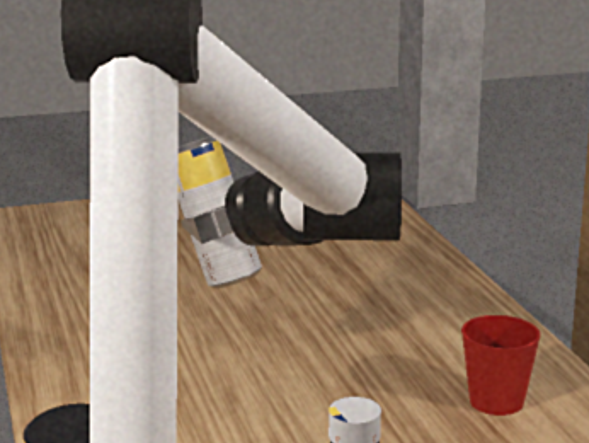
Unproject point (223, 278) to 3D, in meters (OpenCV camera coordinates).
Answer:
(-0.064, 0.052, 1.104)

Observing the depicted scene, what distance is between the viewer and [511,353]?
1.11 meters

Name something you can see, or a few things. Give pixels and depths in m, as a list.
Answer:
- cup (499, 367): 1.117 m
- can (208, 193): 1.093 m

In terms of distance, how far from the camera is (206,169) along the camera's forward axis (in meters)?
1.09

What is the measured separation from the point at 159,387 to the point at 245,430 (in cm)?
45.5

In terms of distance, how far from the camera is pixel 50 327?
4.370ft

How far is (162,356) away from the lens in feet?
2.24

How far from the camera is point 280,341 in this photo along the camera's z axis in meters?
1.29

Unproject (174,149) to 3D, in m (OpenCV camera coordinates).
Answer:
(-0.068, -0.041, 0.689)

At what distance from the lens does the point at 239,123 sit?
74.8cm

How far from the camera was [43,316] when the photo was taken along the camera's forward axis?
1.36 meters

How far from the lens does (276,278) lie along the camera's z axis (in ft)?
4.77

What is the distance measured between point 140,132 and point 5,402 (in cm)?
230.6
